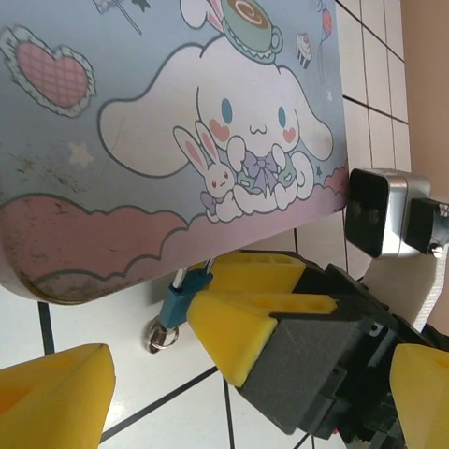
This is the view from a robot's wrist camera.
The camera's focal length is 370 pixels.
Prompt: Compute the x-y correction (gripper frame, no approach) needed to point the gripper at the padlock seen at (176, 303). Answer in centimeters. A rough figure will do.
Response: The gripper should go 4 cm left and 4 cm down.

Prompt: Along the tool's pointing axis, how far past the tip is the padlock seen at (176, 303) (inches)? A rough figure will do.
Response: 3 in ahead.

